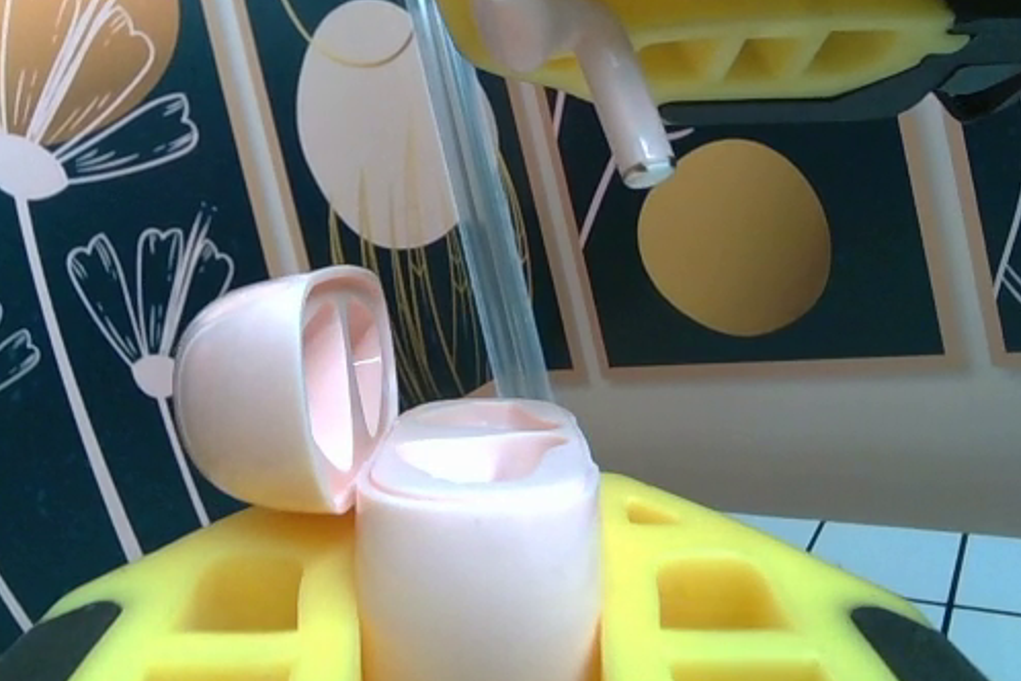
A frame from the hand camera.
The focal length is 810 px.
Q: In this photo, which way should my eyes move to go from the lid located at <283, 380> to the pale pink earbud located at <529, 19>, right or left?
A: right
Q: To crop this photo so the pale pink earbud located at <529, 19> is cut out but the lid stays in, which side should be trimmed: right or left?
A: right
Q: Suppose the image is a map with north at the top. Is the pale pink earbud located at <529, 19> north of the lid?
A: yes
